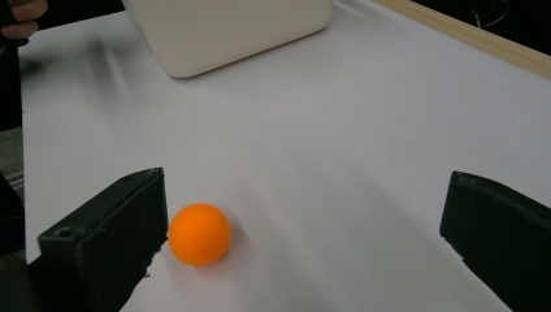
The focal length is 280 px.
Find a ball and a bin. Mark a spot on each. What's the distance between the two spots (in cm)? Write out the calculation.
Ball: at (198, 234), depth ≈ 17.1 cm
Bin: at (228, 33), depth ≈ 31.4 cm
Gap across the image ≈ 18.5 cm
Depth gap = 31.4 - 17.1 = 14.3 cm
Straight-line distance = √(gap across the image² + depth gap²) = √(18.5² + 14.3²) = 23.4 cm
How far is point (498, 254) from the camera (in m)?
0.07
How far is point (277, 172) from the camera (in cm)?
24.1
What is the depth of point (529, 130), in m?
0.25
